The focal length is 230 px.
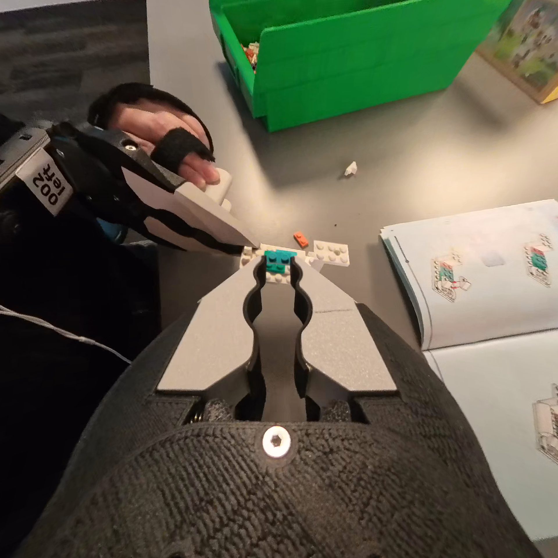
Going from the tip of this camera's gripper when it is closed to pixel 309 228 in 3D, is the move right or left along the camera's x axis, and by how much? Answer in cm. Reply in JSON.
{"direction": "right", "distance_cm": 3.3}

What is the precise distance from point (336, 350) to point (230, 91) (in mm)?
394

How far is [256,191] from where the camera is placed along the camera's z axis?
0.27m

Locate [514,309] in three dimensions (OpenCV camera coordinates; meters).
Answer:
(0.196, 0.026, 0.195)

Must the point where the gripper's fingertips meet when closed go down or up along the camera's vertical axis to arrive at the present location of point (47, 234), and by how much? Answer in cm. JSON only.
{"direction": "up", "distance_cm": 2.1}

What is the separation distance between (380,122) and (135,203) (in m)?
0.31

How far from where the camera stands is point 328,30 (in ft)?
0.70

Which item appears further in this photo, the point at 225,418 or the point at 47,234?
the point at 47,234

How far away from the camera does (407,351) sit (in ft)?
0.24

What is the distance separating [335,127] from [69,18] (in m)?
3.04

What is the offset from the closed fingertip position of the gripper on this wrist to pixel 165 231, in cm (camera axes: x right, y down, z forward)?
(-9.2, -2.5, 3.8)

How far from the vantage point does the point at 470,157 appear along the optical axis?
0.918 feet

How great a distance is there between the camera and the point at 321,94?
27.2 centimetres

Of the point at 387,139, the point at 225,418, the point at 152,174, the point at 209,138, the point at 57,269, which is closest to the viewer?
the point at 225,418

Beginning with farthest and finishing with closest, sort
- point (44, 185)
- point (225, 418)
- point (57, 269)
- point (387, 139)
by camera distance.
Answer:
point (387, 139), point (57, 269), point (44, 185), point (225, 418)

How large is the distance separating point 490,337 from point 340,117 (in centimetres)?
30.1

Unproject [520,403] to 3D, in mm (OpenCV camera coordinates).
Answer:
(189, 97, 183)

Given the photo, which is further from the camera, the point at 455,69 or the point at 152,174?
the point at 455,69

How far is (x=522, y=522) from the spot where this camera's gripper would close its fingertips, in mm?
244

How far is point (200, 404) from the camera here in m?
0.06

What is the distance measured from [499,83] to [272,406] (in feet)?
1.67

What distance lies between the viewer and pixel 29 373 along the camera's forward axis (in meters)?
0.16

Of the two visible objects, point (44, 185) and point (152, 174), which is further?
point (44, 185)

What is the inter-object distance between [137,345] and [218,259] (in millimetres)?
136

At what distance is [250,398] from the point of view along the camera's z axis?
0.626 ft

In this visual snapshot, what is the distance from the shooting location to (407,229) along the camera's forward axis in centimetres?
23.0

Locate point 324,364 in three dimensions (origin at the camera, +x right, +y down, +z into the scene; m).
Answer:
(0.014, 0.026, 0.071)
